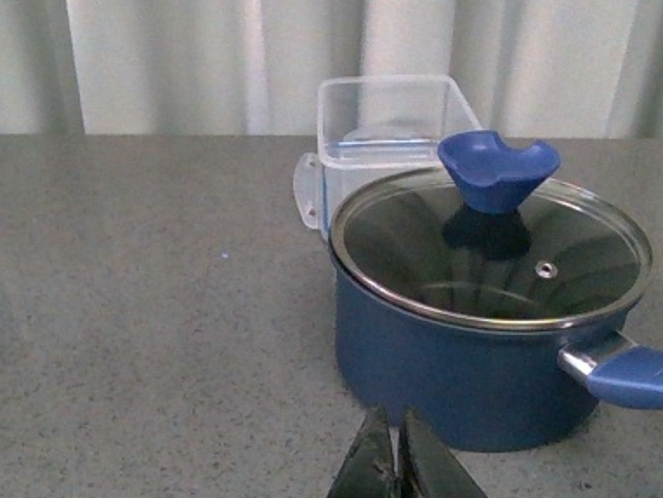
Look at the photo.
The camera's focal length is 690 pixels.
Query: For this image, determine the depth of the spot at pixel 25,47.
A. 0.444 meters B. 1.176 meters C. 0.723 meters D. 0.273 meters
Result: C
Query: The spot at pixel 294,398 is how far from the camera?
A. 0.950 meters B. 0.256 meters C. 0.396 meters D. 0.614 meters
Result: C
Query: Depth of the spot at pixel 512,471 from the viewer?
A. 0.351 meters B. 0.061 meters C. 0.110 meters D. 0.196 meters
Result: A
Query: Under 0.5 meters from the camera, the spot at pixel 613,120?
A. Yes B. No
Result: B
